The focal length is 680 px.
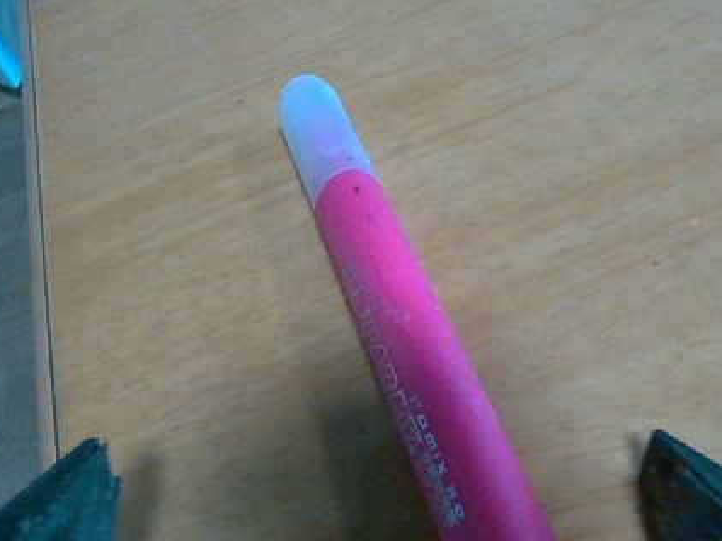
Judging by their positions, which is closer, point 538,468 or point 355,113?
point 538,468

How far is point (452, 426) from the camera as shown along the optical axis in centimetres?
10.2

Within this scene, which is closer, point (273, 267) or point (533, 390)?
point (533, 390)

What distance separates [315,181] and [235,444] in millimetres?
58

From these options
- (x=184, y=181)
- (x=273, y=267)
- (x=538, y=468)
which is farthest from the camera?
(x=184, y=181)

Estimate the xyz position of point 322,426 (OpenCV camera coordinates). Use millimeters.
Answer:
(-7, 28, 121)

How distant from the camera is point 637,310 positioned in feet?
0.407

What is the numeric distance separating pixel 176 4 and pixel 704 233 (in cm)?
17.3

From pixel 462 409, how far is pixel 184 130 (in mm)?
116

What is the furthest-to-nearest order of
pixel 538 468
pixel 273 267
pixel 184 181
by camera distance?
pixel 184 181 → pixel 273 267 → pixel 538 468

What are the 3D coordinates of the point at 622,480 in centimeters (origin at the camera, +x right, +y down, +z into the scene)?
(4.1, 3.3, 10.6)

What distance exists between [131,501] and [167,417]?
0.67 inches

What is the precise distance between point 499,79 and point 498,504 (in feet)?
0.357

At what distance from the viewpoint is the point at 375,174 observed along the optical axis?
14.6 cm

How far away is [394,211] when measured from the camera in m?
0.138

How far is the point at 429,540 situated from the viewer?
106mm

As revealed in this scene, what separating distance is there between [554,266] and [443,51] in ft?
0.241

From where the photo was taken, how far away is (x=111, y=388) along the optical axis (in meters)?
0.134

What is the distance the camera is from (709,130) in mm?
147

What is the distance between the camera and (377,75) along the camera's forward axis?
0.588ft

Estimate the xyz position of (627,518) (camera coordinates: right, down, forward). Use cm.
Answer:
(4.0, 3.7, 10.3)

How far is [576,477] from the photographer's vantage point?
10.8 cm
